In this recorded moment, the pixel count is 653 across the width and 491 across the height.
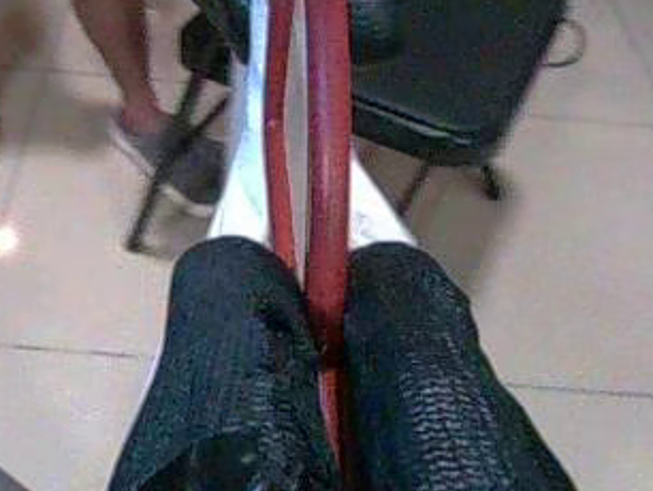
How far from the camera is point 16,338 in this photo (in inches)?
41.38

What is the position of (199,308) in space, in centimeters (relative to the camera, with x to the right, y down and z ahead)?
(-1.1, 0.5, 7.6)

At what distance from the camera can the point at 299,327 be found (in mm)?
78

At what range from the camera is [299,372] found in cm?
7.1

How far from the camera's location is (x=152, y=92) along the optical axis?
1.222 meters

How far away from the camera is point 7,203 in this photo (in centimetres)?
120.2

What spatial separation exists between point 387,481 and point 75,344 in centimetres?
104.5

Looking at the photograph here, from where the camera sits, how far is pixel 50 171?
1.254m

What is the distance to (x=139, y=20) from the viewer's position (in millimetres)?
1123

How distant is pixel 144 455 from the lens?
2.52 inches

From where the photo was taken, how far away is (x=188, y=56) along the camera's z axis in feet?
3.049

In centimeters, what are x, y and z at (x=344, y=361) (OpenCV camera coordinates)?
(0.2, 1.1, 8.3)

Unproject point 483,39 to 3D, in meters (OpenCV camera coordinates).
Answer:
(0.175, -0.234, 0.977)
